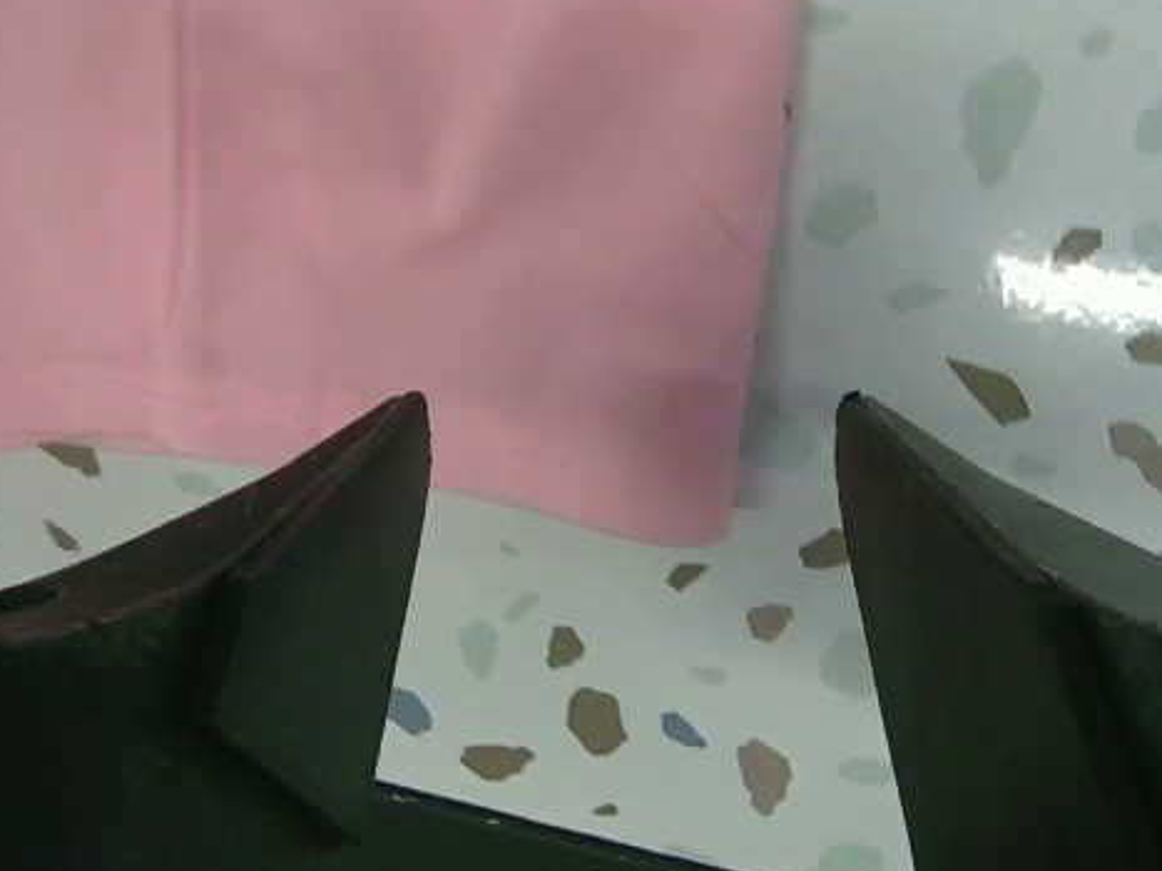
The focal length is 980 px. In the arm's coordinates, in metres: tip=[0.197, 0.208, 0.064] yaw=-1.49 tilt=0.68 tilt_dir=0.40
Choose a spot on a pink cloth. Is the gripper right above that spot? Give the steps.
Pink cloth: at (307, 53)
Going straight down, the gripper lands at: (694, 335)
Offset right in the picture ≈ -0.080 m
Offset up in the picture ≈ 0.056 m
Picture right, in the arm's axes = (cos(yaw), sin(yaw)) = (cos(-1.49), sin(-1.49)) = (0.081, -0.997)
Picture up, in the arm's axes = (-sin(yaw), cos(yaw)) = (0.997, 0.081)
Move = offset right * picture right + offset up * picture up = -0.080 * (0.081, -0.997) + 0.056 * (0.997, 0.081) = (0.049, 0.084) m
New position = tip + move = (0.197, 0.208) + (0.049, 0.084) = (0.246, 0.292) m
Distance to move = sqrt(0.049^2 + 0.084^2) = 0.097 m
Lined up (within 0.02 m)? 0.097 >= 0.02, so no
